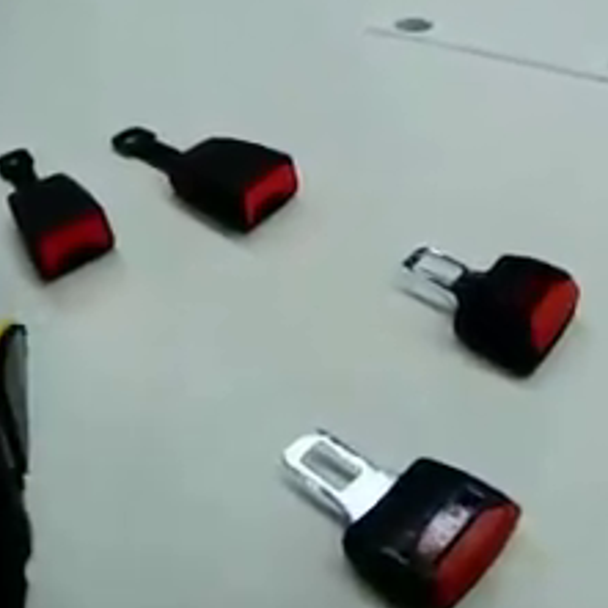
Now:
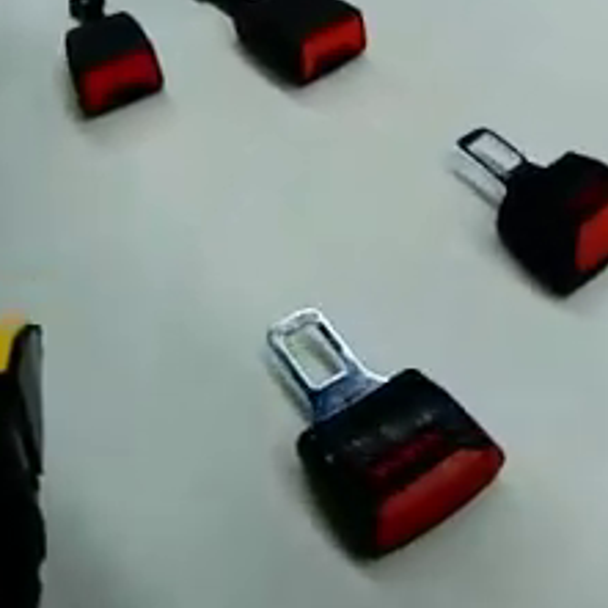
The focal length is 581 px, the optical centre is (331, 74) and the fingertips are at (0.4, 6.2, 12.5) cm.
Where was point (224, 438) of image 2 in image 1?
[267, 554]
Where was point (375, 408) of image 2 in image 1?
[402, 496]
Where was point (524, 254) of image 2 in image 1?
[483, 348]
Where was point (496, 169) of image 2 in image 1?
[442, 281]
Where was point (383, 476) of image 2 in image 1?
[427, 546]
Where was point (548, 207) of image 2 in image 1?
[497, 305]
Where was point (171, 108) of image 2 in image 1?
[123, 264]
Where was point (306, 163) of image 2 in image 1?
[265, 301]
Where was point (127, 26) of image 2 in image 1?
[70, 188]
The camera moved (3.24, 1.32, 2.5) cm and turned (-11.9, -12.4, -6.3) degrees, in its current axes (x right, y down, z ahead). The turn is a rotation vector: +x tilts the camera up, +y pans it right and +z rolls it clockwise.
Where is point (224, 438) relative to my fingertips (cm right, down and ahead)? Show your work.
In image 1: (267, 554)
Lens distortion: too large to triangulate
Depth by eye ≈ 16.3 cm
Right of the camera ≈ -3.5 cm
Down from the camera ≈ 12.1 cm
From the fingertips = (right, down, depth) − fingertips = (-3.5, 12.1, 16.3) − (0.4, 6.2, 12.5) = (-3.9, 5.9, 3.8) cm
Between the fingers? no
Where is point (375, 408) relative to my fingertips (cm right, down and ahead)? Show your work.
In image 1: (402, 496)
Lens distortion: large, but it has little effect on this depth
Corrected for the turn = (402, 496) rotated by (11.9, 12.4, 6.3) degrees = (481, 357)
Parallax in x = 481 − 375 = 106 px
Pixels from centre = 481 − 331 = 150 px
Depth = (focal length × move right − pixels from centre × move ahead) / parallax = (581 × 3.24 − 150 × 2.5) / 106 = (1882.44 − 375) / 106 = 1507.44 / 106 = 14.2 cm
Right of the camera ≈ 1.2 cm
Down from the camera ≈ 9.3 cm
From the fingertips = (right, down, depth) − fingertips = (1.2, 9.3, 14.2) − (0.4, 6.2, 12.5) = (0.8, 3.1, 1.7) cm
Between the fingers? no
